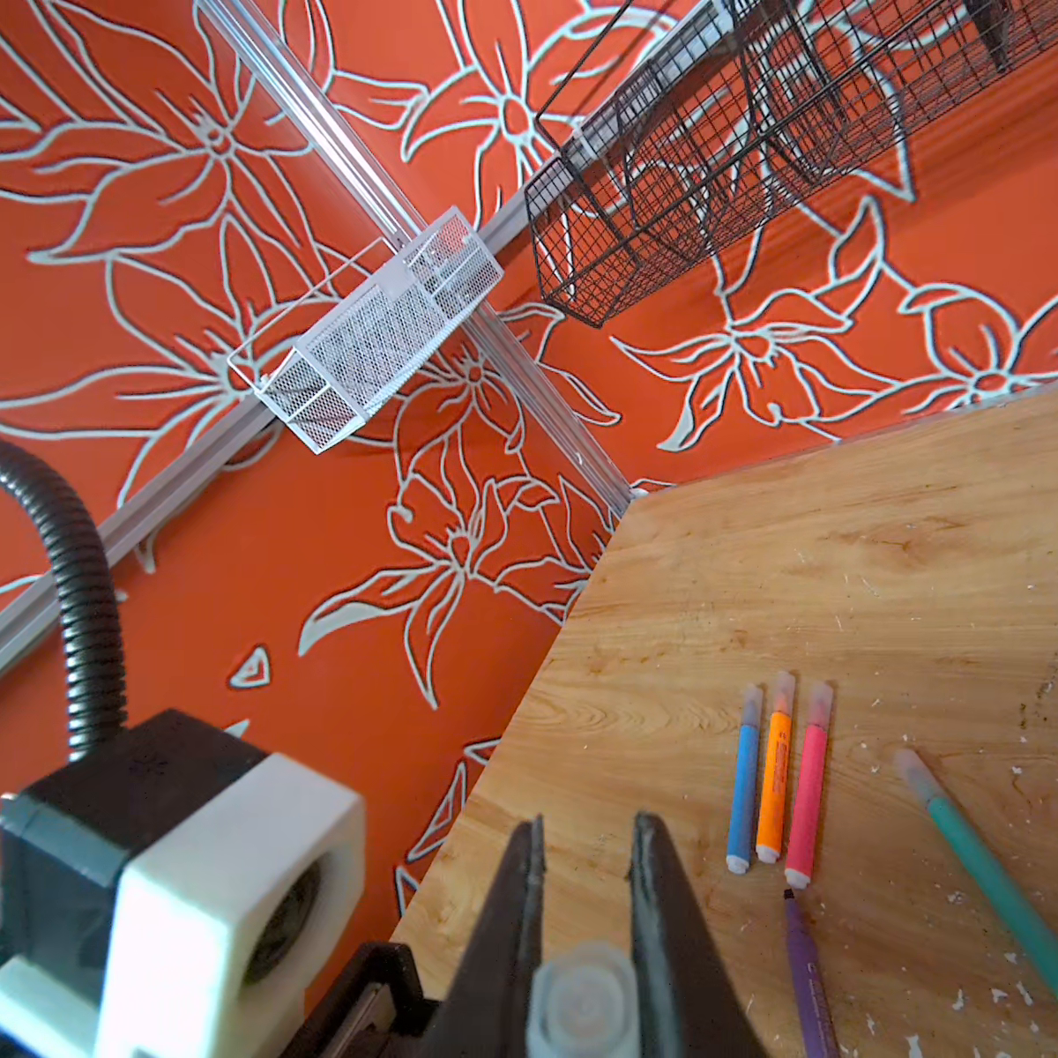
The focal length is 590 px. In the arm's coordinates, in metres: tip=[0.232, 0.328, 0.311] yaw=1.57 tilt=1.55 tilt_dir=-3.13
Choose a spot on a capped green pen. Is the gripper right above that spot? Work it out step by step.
Capped green pen: pixel (990, 880)
Spot straight below the gripper: (582, 850)
Offset right in the picture ≈ 0.025 m
Offset up in the picture ≈ 0.121 m (measured parallel to the ground, though from here the point appears below the landing spot)
Picture right, in the arm's axes = (cos(yaw), sin(yaw)) = (cos(1.57), sin(1.57)) = (0.001, 1.000)
Picture up, in the arm's axes = (-sin(yaw), cos(yaw)) = (-1.000, 0.001)
Move = offset right * picture right + offset up * picture up = 0.025 * (0.001, 1.000) + 0.121 * (-1.000, 0.001) = (-0.121, 0.025) m
New position = tip + move = (0.232, 0.328) + (-0.121, 0.025) = (0.111, 0.353) m
Distance to move = sqrt((-0.121)^2 + 0.025^2) = 0.124 m
Lined up (within 0.02 m)? 0.124 >= 0.02, so no
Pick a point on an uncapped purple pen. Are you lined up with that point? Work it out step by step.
Uncapped purple pen: pixel (805, 971)
Spot straight below the gripper: (582, 850)
Offset right in the picture ≈ -0.083 m (measured parallel to the ground, though from here the point appears right of the landing spot)
Offset up in the picture ≈ 0.115 m (measured parallel to the ground, though from here the point appears below the landing spot)
Picture right, in the arm's axes = (cos(yaw), sin(yaw)) = (cos(1.57), sin(1.57)) = (0.001, 1.000)
Picture up, in the arm's axes = (-sin(yaw), cos(yaw)) = (-1.000, 0.001)
Move = offset right * picture right + offset up * picture up = -0.083 * (0.001, 1.000) + 0.115 * (-1.000, 0.001) = (-0.115, -0.083) m
New position = tip + move = (0.232, 0.328) + (-0.115, -0.083) = (0.117, 0.245) m
Distance to move = sqrt((-0.115)^2 + (-0.083)^2) = 0.142 m
Lined up (within 0.02 m)? 0.142 >= 0.02, so no
